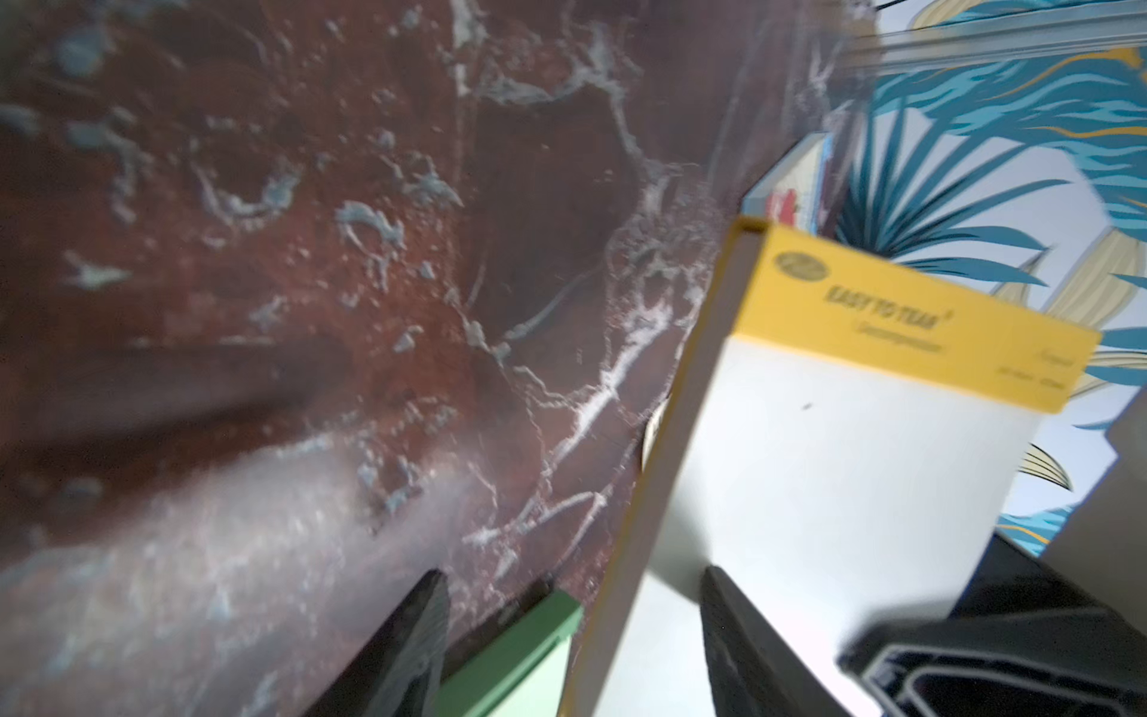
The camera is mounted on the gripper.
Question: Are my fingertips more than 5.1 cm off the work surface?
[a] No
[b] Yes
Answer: b

